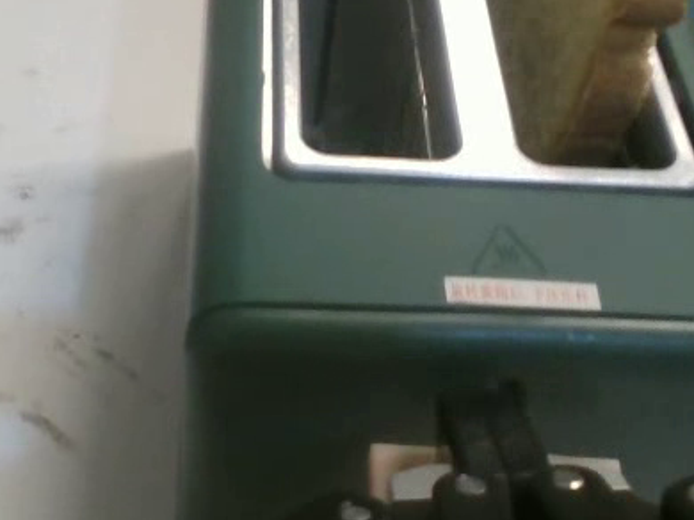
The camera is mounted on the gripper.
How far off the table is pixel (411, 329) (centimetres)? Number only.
15.4
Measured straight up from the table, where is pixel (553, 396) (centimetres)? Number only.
13.9
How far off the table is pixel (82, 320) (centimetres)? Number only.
0.0
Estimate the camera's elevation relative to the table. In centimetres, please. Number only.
31.2
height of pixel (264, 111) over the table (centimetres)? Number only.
15.6
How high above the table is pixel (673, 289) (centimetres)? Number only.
15.6
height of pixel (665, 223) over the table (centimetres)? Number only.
15.6
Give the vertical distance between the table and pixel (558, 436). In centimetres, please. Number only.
12.6
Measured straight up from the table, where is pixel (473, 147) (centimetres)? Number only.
15.6
